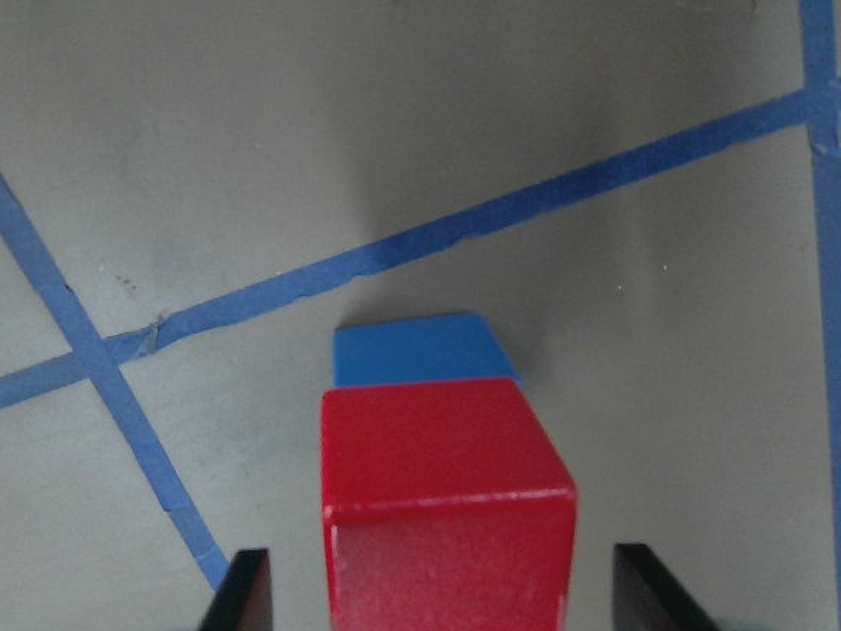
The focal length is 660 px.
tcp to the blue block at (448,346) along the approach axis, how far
3.5 centimetres.

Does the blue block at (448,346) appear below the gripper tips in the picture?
No.

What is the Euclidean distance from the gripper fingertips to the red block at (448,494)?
Approximately 4.6 centimetres.

